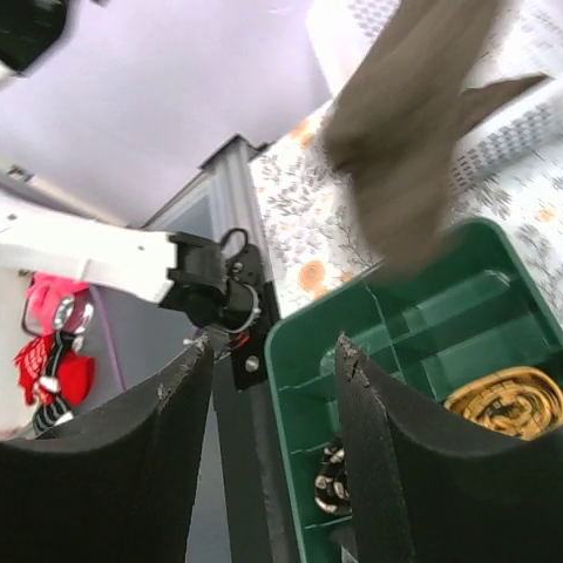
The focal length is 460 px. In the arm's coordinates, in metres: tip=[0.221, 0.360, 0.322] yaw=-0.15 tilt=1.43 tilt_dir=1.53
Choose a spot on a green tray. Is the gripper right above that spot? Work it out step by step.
Green tray: pixel (470, 317)
Spot straight below the gripper: (514, 465)
Error right in the picture ≈ 0.004 m
Error up in the picture ≈ 0.110 m
Picture right, in the arm's axes = (cos(yaw), sin(yaw)) = (cos(-0.15), sin(-0.15)) = (0.989, -0.149)
Picture up, in the arm's axes = (-sin(yaw), cos(yaw)) = (0.149, 0.989)
Move = error right × picture right + error up × picture up = 0.004 × (0.989, -0.149) + 0.110 × (0.149, 0.989) = (0.020, 0.108) m
Goal = tip + move = (0.221, 0.360) + (0.020, 0.108) = (0.241, 0.468) m
Distance to move = √(0.020² + 0.108²) = 0.110 m
Lined up (within 0.02 m)? 0.110 ≥ 0.02, so no
